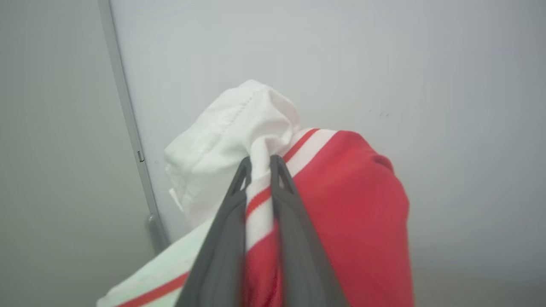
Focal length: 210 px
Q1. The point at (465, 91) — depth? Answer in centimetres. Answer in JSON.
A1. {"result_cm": 38.9}

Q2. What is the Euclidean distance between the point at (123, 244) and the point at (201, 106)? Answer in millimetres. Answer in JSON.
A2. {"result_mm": 473}

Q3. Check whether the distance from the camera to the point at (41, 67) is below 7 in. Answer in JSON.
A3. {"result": false}

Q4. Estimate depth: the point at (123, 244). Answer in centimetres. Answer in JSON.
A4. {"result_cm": 60.3}

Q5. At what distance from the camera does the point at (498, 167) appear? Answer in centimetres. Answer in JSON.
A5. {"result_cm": 40.8}

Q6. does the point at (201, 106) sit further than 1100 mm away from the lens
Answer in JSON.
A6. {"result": false}

